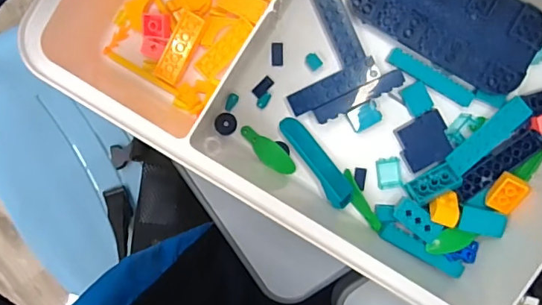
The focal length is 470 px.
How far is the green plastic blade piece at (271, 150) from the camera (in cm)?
32.4
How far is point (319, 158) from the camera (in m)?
0.31
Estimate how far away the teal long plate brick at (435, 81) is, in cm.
31.8
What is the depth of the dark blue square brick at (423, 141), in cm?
31.9
